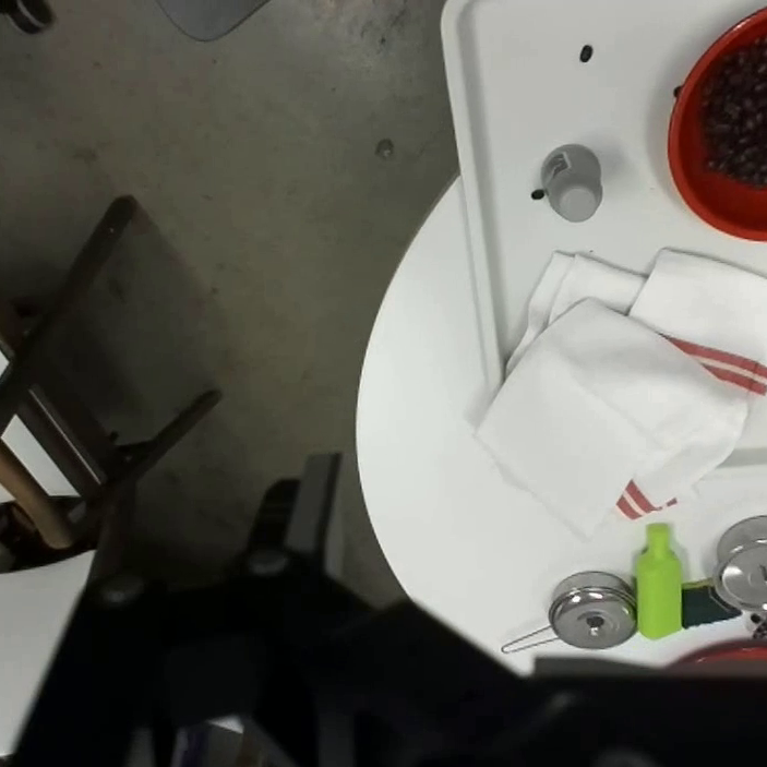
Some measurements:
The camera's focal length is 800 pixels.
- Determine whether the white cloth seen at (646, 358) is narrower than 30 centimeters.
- Yes.
